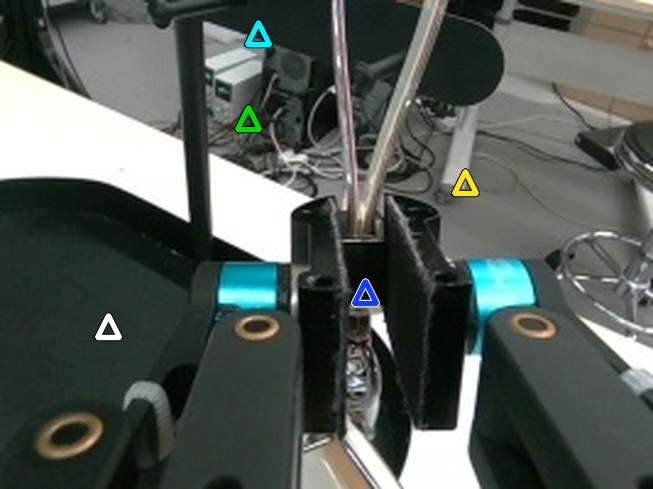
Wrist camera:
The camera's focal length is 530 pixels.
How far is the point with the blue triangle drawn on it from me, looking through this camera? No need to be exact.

roughly 0.11 metres

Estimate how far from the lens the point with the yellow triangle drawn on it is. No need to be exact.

roughly 1.53 metres

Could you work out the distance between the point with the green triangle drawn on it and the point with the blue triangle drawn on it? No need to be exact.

roughly 1.57 metres

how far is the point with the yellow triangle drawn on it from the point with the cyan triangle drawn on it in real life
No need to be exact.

roughly 1.42 metres

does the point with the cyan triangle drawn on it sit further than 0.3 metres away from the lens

nope

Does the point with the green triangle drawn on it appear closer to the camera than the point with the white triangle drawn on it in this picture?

nope

